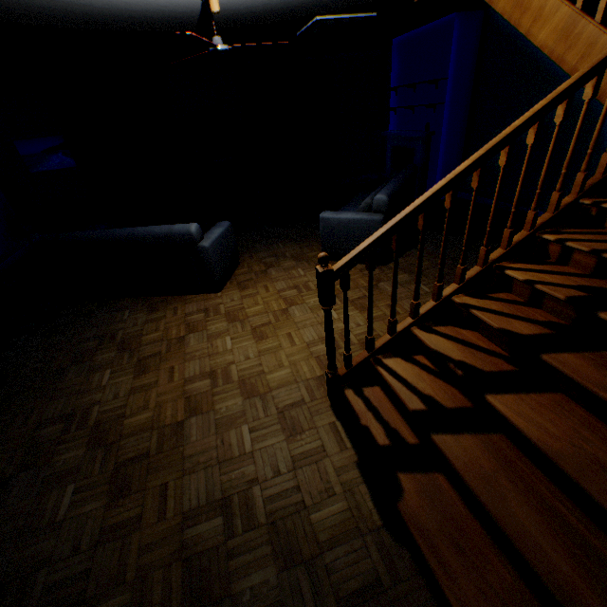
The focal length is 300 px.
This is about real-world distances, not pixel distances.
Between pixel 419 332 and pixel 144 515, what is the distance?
88.3 inches

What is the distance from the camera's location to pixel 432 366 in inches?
88.6

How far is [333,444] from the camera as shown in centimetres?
221

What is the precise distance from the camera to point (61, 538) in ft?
6.17

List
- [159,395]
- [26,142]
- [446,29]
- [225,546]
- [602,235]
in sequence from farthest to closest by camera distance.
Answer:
1. [26,142]
2. [446,29]
3. [159,395]
4. [602,235]
5. [225,546]

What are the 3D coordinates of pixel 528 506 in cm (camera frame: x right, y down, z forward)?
(107, 97, 144)

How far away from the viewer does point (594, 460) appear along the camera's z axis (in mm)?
1410

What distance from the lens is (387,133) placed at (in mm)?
7398

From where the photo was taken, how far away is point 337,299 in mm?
3869

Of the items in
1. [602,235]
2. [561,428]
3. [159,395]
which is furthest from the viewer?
[159,395]

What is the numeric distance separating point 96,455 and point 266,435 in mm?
1323

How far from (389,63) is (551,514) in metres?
10.0

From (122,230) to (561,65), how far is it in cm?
498

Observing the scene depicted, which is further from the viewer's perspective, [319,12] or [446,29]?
[446,29]

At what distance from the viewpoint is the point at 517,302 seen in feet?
7.20

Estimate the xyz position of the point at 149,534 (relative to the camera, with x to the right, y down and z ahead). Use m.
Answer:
(-0.94, 1.41, 1.85)

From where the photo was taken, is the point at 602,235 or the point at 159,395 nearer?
the point at 602,235

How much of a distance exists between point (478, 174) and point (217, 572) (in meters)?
2.77

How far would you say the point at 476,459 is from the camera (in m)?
1.65

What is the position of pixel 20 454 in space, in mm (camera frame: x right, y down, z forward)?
(-2263, 1209, 2426)

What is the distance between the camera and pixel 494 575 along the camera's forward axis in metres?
1.39

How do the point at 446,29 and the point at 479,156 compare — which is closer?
the point at 479,156

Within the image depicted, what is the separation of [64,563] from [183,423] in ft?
3.26
